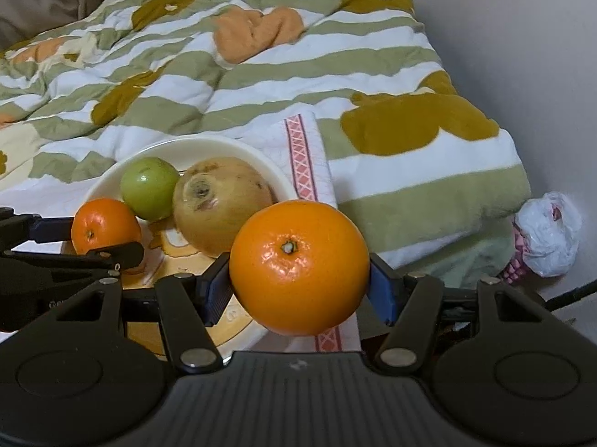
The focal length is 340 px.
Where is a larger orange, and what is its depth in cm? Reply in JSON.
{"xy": [299, 267], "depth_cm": 10.7}
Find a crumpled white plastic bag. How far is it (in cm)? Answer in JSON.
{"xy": [551, 233], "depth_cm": 49.1}
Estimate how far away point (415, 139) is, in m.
0.421
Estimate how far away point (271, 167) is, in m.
0.258
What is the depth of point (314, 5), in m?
0.801
